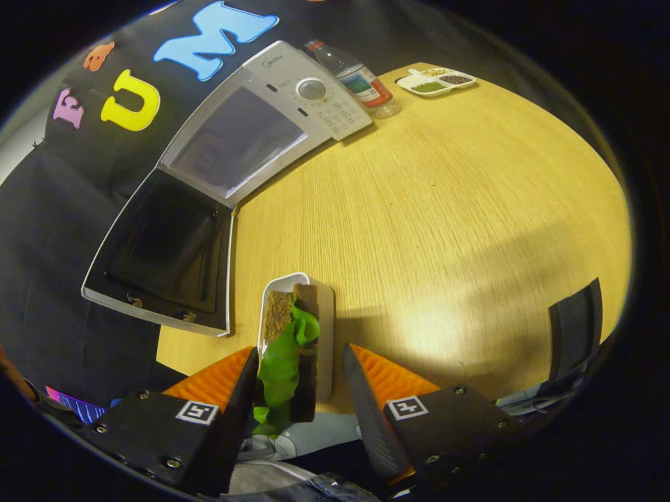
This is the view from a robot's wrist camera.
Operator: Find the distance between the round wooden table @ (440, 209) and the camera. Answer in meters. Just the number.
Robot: 0.219
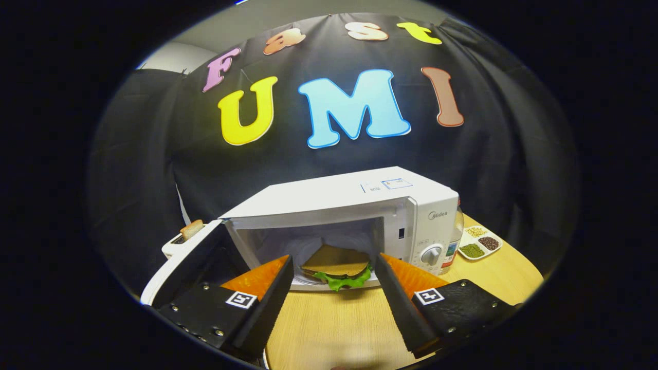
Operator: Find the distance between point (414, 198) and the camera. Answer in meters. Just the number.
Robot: 0.209
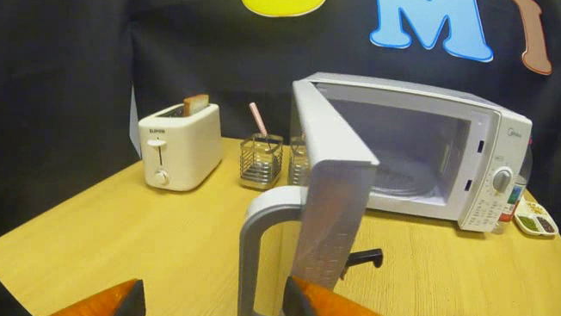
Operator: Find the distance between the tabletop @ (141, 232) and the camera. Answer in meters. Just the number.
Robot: 0.408
